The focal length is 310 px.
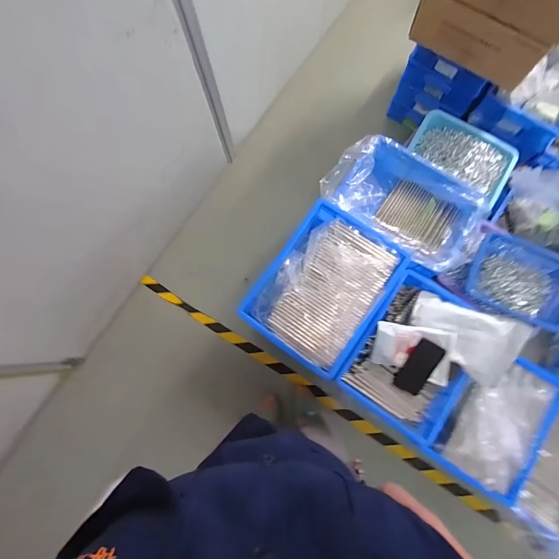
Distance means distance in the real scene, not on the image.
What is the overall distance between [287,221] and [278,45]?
81.5 cm

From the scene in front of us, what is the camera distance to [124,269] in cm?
132.4

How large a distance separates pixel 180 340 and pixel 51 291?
50.8 centimetres

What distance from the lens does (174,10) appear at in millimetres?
808

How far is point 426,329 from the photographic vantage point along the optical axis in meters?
0.885

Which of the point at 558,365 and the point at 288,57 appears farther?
the point at 288,57

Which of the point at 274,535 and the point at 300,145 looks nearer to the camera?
the point at 274,535

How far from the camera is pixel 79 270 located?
1163mm

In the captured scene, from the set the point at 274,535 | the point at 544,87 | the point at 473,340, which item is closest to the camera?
the point at 274,535

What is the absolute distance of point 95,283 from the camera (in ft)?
4.060

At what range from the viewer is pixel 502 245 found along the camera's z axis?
102.7 cm

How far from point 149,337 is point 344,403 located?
2.770 ft

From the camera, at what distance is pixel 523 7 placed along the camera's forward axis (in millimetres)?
863

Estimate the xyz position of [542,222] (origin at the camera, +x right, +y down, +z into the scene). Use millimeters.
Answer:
(1032, -225, 1228)

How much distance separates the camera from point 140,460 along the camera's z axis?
122.0 cm

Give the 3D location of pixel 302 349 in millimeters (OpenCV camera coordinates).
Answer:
(62, 186, 833)

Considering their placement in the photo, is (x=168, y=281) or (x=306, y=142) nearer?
(x=168, y=281)

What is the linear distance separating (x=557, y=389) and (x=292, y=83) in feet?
5.366

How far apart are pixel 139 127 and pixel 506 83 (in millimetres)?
1215

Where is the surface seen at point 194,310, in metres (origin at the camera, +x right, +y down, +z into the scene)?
(-0.372, 0.136, 1.373)

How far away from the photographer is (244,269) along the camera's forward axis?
5.378ft

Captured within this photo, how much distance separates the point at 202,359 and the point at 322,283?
770mm

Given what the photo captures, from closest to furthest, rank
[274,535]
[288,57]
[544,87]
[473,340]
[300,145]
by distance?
[274,535] → [473,340] → [544,87] → [288,57] → [300,145]
